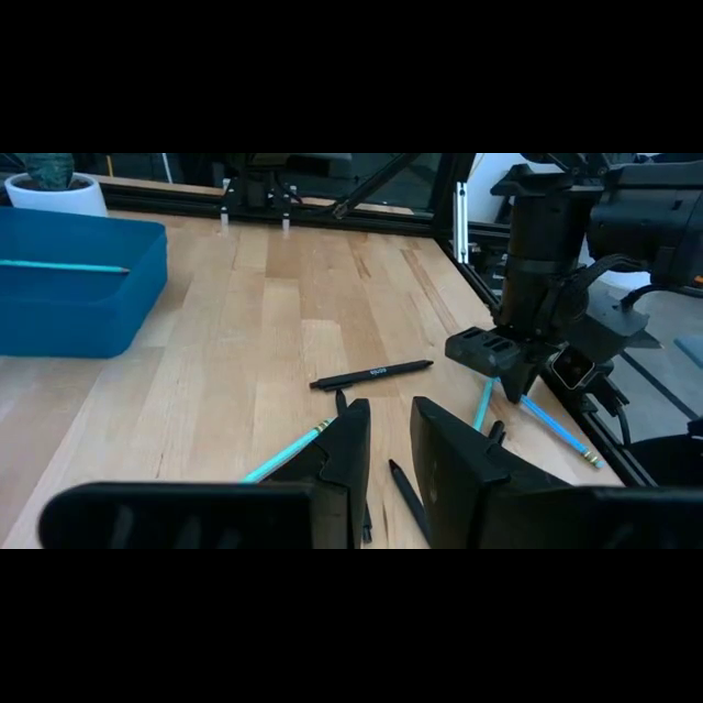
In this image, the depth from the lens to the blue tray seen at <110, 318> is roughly 12.3 inches.
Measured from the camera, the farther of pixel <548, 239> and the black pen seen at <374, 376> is the black pen seen at <374, 376>.
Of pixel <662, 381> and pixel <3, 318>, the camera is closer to pixel <3, 318>.
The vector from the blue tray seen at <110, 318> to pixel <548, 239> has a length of 14.9 inches.
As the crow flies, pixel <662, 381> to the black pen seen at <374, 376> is 89.3 inches.
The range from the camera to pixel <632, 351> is 83.0 inches.
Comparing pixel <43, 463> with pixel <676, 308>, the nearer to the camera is pixel <43, 463>.
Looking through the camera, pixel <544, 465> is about 12.7 inches away.
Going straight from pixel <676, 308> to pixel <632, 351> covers 40.1 inches.
